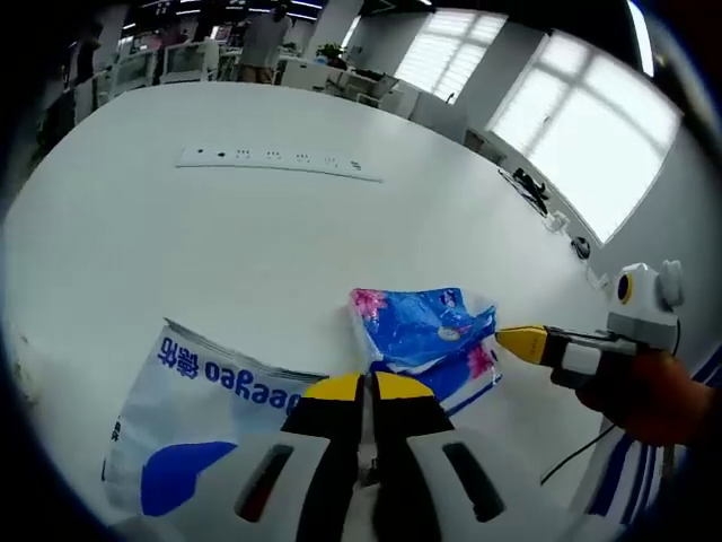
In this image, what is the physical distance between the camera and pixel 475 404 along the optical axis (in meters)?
0.166

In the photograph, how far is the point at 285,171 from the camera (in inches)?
10.30

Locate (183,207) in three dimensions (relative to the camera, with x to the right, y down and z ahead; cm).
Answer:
(-17.4, -5.8, 16.9)

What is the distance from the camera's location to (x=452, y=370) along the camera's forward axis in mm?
156

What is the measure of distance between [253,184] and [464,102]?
3.221m

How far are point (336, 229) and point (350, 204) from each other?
5.1cm

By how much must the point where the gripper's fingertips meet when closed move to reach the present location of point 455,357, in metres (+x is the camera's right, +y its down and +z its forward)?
(0.064, 0.012, 0.029)

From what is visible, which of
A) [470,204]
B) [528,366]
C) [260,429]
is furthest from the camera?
[470,204]

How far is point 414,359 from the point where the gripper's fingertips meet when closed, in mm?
34

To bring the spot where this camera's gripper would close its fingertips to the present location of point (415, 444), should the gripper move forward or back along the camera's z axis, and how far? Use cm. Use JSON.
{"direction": "back", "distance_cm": 6.8}

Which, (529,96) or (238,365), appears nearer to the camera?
(238,365)

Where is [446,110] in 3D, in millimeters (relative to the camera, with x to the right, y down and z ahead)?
(555, -1133, 1365)

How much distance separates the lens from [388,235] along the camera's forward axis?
0.260 m

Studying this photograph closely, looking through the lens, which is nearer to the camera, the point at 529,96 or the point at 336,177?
the point at 336,177

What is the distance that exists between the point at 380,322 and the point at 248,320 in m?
0.088

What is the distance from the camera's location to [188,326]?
11.9 centimetres

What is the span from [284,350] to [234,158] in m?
0.243

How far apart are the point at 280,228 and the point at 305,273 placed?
53 mm

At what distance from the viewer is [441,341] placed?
152 millimetres

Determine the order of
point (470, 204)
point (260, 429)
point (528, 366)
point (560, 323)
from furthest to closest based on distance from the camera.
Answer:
point (470, 204)
point (560, 323)
point (528, 366)
point (260, 429)

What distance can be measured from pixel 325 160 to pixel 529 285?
1.286ft

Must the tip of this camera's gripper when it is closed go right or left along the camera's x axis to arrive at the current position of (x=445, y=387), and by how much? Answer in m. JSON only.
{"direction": "right", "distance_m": 0.057}

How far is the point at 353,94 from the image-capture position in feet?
8.329

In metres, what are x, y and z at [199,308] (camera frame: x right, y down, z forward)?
(-0.113, 0.027, 0.129)

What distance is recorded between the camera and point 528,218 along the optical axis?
26.93 inches

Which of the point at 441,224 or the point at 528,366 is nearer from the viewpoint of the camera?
the point at 528,366

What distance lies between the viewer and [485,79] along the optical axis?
196.4cm
